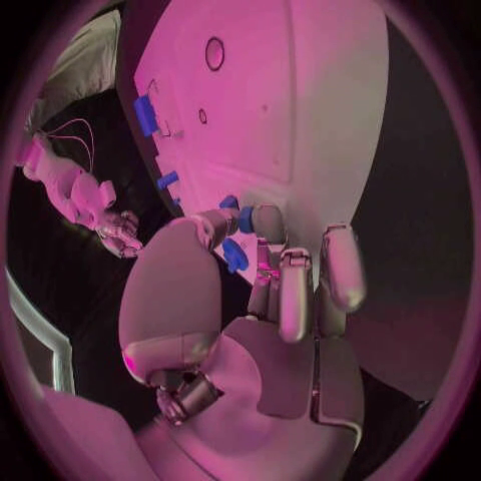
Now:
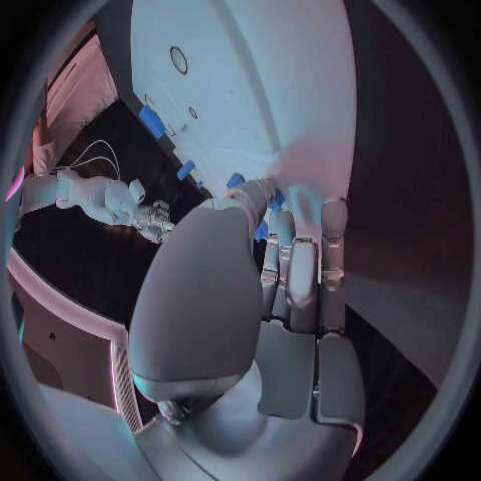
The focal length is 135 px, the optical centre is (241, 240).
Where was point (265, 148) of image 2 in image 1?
[279, 174]
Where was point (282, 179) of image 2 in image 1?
[285, 209]
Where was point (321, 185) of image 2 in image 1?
[325, 220]
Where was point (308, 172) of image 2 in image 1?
[316, 206]
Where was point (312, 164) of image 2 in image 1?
[322, 199]
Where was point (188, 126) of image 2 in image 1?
[186, 132]
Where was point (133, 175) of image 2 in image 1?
[105, 173]
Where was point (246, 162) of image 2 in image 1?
[247, 185]
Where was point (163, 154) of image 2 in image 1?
[140, 160]
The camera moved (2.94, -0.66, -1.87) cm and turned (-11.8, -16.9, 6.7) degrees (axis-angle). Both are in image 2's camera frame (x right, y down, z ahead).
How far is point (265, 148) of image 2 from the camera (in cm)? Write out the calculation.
Same point in image 1: (279, 174)
Lens distortion: too large to triangulate
Depth ≈ 9.1 cm
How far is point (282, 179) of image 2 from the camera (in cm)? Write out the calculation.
Same point in image 1: (285, 209)
Lens distortion: too large to triangulate
Depth ≈ 11.0 cm
